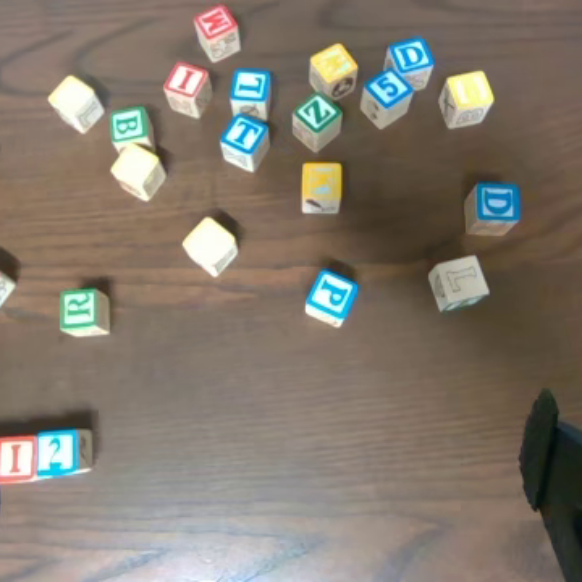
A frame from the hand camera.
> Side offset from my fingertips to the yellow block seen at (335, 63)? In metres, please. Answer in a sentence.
Centering the tool tip on the yellow block seen at (335, 63) calls for a sideways translation of 0.069 metres to the right.
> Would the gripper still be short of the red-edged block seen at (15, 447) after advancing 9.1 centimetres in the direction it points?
Yep
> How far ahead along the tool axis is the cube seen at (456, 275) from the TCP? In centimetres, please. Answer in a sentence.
For the fingertips to be even with the cube seen at (456, 275), the arm must advance 27.7 centimetres.
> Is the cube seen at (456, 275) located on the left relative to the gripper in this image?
Nope
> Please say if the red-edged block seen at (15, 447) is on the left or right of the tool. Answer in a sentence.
To reach the red-edged block seen at (15, 447), the hand has to go left.
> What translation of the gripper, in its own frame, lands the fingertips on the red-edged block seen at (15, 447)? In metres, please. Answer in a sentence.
The hand-frame displacement from the fingertips to the red-edged block seen at (15, 447) is 0.168 metres to the left, 0.187 metres down and 0.220 metres forward.
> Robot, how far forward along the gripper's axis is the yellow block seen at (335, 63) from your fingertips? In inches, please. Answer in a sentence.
Along the gripper's pointing direction, the yellow block seen at (335, 63) lies ahead of the fingertips by 15.9 inches.
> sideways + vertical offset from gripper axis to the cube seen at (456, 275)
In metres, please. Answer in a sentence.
The in-plane displacement from the gripper axis to the cube seen at (456, 275) amounts to 0.148 metres to the right and 0.077 metres down.
